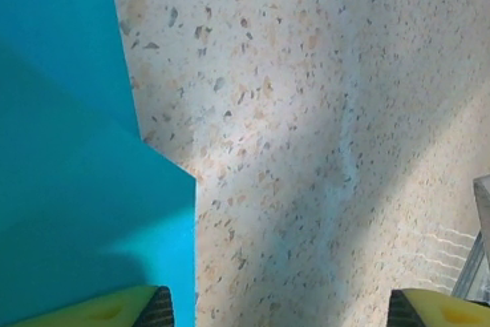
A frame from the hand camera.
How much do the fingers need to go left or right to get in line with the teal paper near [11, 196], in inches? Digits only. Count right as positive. -1.5
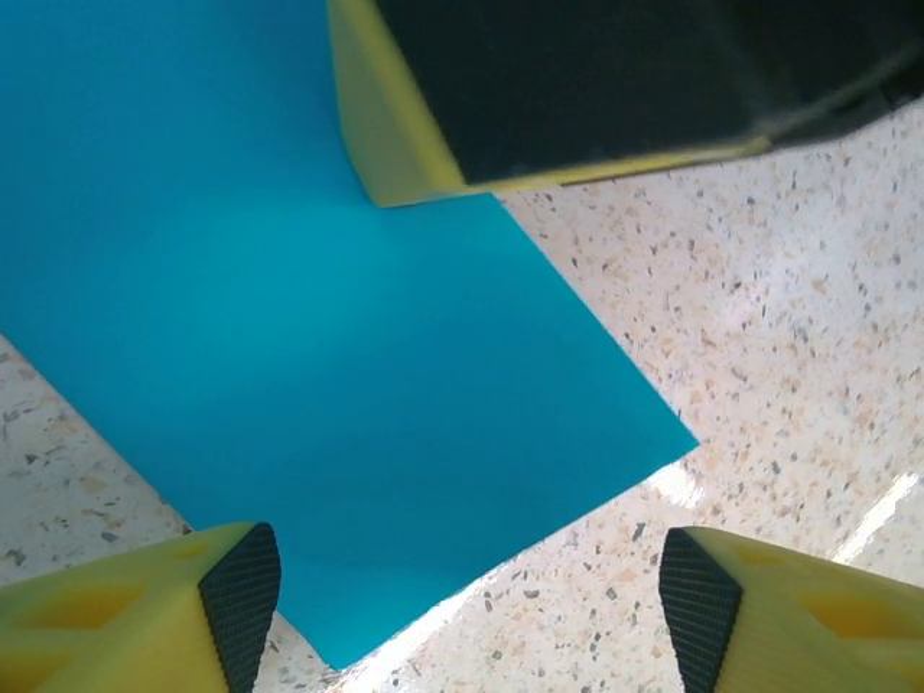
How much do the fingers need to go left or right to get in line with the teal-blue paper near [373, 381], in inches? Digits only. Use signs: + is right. -0.9
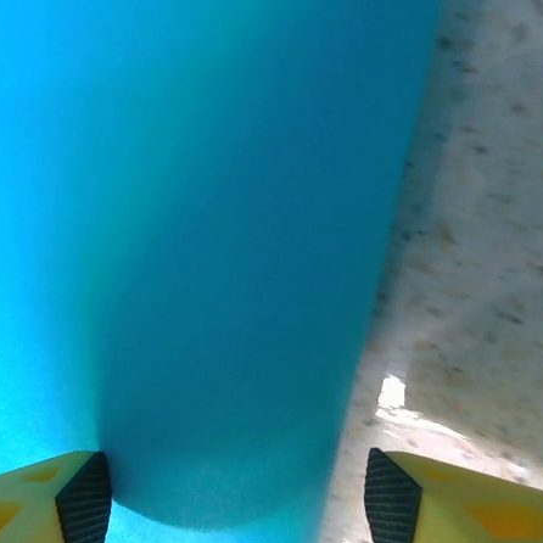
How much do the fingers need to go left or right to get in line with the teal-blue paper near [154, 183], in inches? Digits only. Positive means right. -0.6
